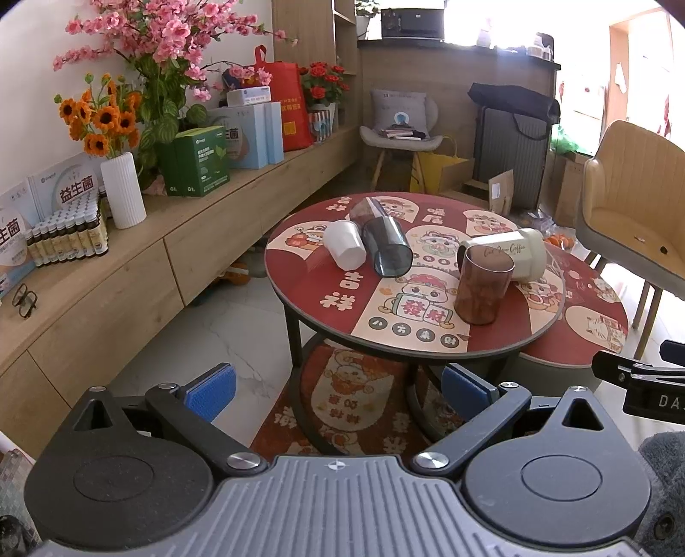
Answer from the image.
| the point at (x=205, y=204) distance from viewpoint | 32 inches. |
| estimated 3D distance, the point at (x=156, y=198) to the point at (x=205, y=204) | 9 inches. |
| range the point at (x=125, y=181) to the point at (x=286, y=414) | 29 inches. |
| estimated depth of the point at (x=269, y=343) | 40 inches. |
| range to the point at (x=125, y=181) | 26 inches. |
